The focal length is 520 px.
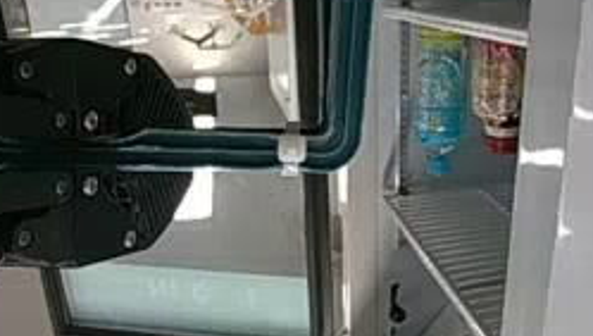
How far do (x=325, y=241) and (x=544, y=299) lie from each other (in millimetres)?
517

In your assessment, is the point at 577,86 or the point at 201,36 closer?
the point at 577,86

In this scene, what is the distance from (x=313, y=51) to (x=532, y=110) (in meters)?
0.472

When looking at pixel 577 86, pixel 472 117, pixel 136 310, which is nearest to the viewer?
pixel 577 86

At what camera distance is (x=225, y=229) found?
2.783ft

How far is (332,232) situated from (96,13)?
0.480 meters

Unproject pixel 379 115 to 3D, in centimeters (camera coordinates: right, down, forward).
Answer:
(11.9, -7.4, 72.3)

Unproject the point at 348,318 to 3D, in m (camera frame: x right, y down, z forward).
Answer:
(0.084, 0.236, 0.814)

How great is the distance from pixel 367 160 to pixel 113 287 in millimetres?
491

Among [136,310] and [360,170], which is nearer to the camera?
[360,170]

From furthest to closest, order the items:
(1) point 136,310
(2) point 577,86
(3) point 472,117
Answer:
(1) point 136,310 > (3) point 472,117 > (2) point 577,86

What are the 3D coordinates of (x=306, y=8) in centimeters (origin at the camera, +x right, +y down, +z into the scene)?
(1.4, -21.5, 69.2)

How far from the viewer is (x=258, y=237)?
0.843 m

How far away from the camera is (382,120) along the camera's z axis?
72.6 cm

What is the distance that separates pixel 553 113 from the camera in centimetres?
25.2

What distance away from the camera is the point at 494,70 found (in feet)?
1.606

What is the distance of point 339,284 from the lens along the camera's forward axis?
82.7 centimetres

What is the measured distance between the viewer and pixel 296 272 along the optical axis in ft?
2.789

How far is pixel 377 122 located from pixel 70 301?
24.23 inches

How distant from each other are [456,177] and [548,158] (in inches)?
20.01

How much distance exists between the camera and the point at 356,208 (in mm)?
756

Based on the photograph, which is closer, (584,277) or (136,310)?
(584,277)

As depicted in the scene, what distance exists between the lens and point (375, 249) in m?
0.776
